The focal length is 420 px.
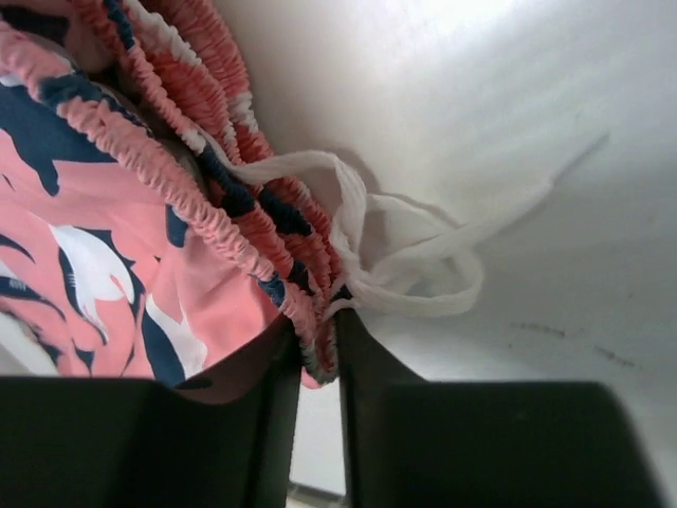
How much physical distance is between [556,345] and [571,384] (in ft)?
0.337

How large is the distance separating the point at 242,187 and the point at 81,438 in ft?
0.327

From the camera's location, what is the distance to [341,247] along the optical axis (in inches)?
5.37

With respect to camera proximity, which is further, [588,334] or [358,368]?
[588,334]

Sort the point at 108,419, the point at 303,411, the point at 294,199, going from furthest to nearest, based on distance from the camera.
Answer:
the point at 303,411 → the point at 294,199 → the point at 108,419

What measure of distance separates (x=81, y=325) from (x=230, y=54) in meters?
0.191

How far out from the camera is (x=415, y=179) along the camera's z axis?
0.114 metres

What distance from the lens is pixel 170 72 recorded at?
0.114m

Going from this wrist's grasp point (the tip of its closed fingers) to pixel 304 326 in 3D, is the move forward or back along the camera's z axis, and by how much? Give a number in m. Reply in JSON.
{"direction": "back", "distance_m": 0.028}

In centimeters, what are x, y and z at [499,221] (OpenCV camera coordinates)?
(4.3, -1.0, 11.0)

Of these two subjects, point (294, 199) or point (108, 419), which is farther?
point (294, 199)

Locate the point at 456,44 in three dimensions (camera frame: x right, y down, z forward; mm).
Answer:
(26, -47, 90)

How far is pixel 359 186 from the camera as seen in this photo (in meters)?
0.124

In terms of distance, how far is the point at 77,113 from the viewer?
0.304 ft

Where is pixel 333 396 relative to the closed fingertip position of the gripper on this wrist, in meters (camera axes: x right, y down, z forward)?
(0.004, 0.054, 0.063)

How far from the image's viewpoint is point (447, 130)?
10.2 centimetres

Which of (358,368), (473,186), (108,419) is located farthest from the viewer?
(473,186)

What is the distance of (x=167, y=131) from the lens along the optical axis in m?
0.116

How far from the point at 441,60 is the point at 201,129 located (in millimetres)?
67

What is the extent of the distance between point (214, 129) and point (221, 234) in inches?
1.31

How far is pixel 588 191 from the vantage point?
94 millimetres

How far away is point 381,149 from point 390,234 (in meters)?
0.029

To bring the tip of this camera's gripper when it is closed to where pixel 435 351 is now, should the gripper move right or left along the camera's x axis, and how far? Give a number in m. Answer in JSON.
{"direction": "right", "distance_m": 0.042}

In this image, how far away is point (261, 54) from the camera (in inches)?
4.53

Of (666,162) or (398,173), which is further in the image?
(398,173)

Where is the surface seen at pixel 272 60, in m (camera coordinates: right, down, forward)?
(-0.019, -0.055, 0.114)

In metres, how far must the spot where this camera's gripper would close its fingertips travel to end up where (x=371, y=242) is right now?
0.030
